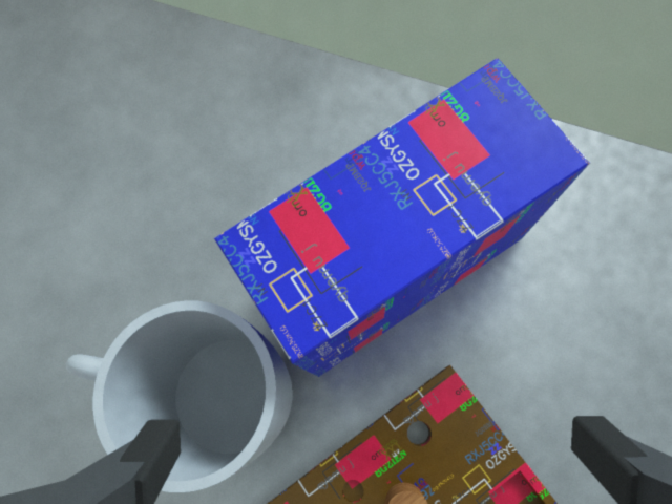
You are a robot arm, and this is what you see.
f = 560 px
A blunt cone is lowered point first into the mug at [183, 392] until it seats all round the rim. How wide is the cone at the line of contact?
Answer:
7.2cm
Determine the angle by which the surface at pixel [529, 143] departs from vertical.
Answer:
90 degrees
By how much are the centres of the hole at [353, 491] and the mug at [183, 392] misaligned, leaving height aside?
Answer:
8.6cm
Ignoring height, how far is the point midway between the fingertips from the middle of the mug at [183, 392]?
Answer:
8.3cm
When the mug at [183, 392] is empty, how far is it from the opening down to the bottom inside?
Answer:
8.1cm
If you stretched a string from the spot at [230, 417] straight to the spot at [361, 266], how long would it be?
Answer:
14.3cm
